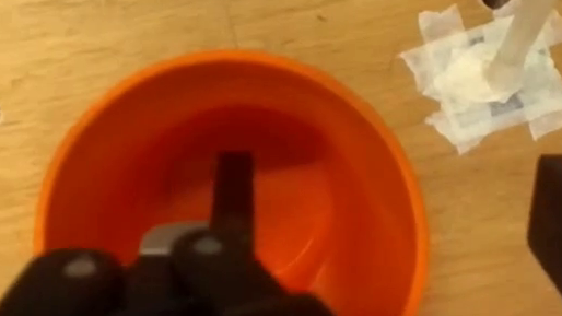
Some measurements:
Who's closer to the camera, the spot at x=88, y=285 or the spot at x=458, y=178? The spot at x=88, y=285
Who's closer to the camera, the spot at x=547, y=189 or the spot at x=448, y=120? The spot at x=547, y=189
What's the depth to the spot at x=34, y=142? Approximately 24.2 centimeters
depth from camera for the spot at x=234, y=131 Approximately 22.4 centimeters
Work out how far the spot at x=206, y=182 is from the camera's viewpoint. Approximately 23.7 centimeters
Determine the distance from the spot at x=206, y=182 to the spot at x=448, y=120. Approximately 7.5 centimeters
